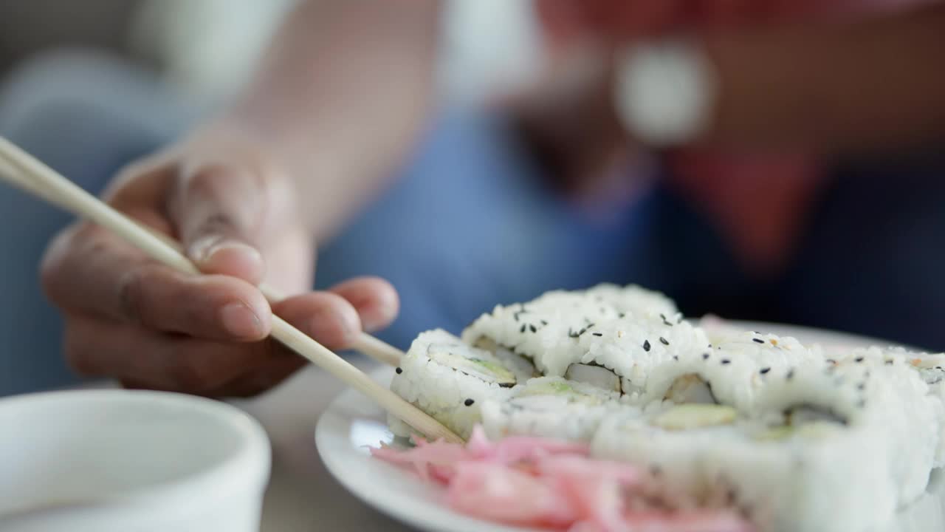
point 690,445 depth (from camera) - 33 cm.
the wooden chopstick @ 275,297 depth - 42 cm.
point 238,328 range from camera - 38 cm.
